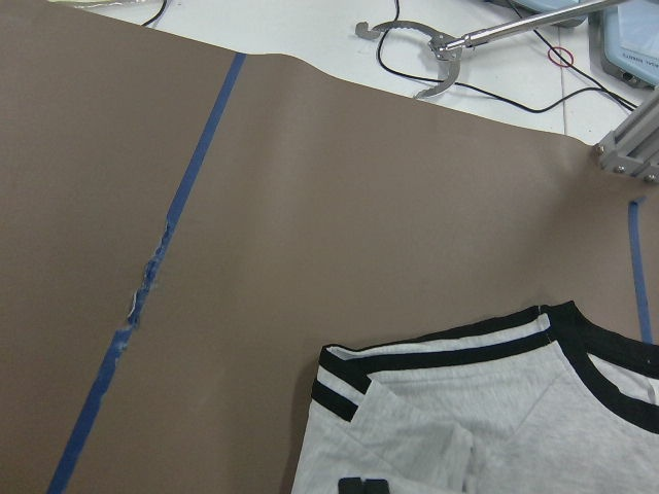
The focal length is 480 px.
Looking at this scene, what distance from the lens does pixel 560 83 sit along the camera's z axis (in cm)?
68.6

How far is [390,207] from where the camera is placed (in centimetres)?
41.2

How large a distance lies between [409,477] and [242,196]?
0.797 ft

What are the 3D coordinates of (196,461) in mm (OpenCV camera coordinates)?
(-84, 133, 300)

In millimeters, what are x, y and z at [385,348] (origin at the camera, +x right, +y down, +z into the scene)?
(41, 72, 351)

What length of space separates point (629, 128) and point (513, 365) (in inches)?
10.01

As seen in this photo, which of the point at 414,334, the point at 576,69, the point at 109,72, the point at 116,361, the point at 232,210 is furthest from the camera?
the point at 576,69

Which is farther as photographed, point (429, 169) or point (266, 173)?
point (429, 169)

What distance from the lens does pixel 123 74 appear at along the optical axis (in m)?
0.432

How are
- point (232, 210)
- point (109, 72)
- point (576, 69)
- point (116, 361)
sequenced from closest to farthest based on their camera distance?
point (116, 361) → point (232, 210) → point (109, 72) → point (576, 69)

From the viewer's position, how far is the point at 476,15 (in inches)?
28.79

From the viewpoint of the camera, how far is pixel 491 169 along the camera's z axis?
17.72 inches

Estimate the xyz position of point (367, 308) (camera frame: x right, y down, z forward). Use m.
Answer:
(0.028, 0.045, 0.366)

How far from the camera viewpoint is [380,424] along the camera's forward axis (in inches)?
12.83

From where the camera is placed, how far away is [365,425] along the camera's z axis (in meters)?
0.324

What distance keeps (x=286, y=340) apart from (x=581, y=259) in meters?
0.267

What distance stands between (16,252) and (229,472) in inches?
8.55

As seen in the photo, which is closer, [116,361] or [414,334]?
[116,361]

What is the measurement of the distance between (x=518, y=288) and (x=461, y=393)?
10.6 cm

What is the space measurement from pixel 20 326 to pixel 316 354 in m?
0.202

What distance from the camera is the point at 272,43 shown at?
0.634 metres

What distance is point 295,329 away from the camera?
13.77 inches

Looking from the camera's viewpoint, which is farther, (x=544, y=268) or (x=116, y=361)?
(x=544, y=268)
